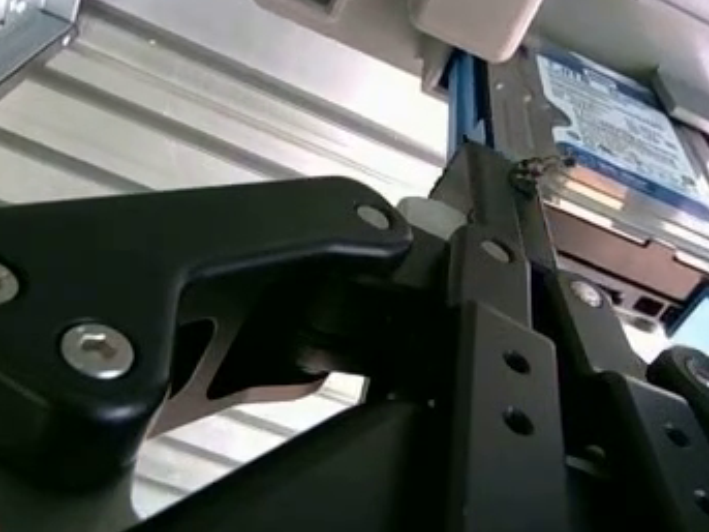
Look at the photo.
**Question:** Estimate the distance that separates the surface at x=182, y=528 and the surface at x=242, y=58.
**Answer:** 318 millimetres

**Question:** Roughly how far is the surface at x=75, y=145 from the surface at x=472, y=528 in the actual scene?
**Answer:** 366 millimetres

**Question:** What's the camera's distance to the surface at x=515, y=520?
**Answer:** 70 millimetres

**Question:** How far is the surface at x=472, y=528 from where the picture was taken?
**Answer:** 67 millimetres

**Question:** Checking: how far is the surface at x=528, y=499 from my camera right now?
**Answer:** 73 millimetres

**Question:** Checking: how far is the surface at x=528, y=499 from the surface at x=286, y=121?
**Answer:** 319 millimetres

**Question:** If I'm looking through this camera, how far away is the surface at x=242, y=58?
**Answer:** 362 millimetres

